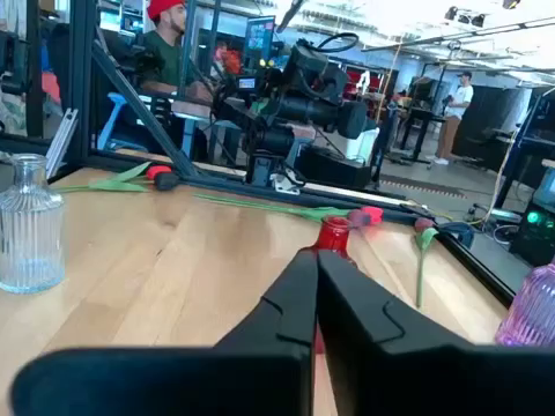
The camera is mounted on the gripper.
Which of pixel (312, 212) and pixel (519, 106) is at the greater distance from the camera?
Pixel (519, 106).
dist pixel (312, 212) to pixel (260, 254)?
Approximately 0.22 m.
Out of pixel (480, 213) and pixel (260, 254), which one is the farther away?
Pixel (480, 213).
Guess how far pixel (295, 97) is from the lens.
Approximately 0.67 m.
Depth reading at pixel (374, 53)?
Approximately 5.10 m.
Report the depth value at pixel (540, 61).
Approximately 4.75 m.
